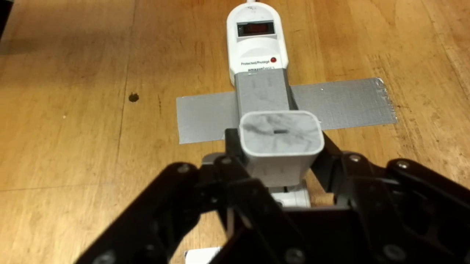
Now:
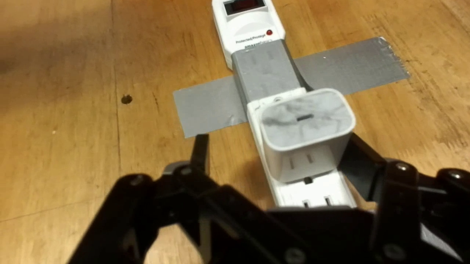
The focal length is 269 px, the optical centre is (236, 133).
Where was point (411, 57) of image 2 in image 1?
[403, 103]
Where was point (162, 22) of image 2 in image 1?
[179, 27]
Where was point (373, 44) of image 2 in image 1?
[371, 84]
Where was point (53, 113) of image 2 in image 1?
[66, 99]
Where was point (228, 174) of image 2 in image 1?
hidden
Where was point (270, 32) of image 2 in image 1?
[274, 60]
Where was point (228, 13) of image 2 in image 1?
[239, 34]
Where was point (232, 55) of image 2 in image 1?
[235, 75]
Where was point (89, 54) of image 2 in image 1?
[107, 47]
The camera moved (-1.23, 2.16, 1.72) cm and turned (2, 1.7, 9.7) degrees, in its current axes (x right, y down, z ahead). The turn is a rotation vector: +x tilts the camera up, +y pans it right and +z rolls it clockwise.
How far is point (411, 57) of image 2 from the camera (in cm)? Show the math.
Same point in image 1: (403, 103)
Lens distortion: small
With the camera's turn undone = (403, 103) rotated by (-2, -1.7, -9.7) degrees = (385, 86)
Parallax in y = 86 - 57 = 29 px
Pixels from centre = 86 - 133 = -47 px
Depth = (focal length · move down - pixels from centre · move ahead) / parallax = (269 · 2.16 - (-47) · 1.72) / 29 = (581.04 - (-80.84)) / 29 = 661.88 / 29 = 22.8 cm
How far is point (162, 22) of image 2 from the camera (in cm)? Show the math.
Same point in image 1: (179, 27)
Lens distortion: small
With the camera's turn undone = (179, 27) rotated by (-2, -1.7, -9.7) degrees = (155, 49)
Parallax in y = 49 - 22 = 27 px
Pixels from centre = 49 - 133 = -84 px
Depth = (focal length · move down - pixels from centre · move ahead) / parallax = (269 · 2.16 - (-84) · 1.72) / 27 = (581.04 - (-144.48)) / 27 = 725.52 / 27 = 26.9 cm
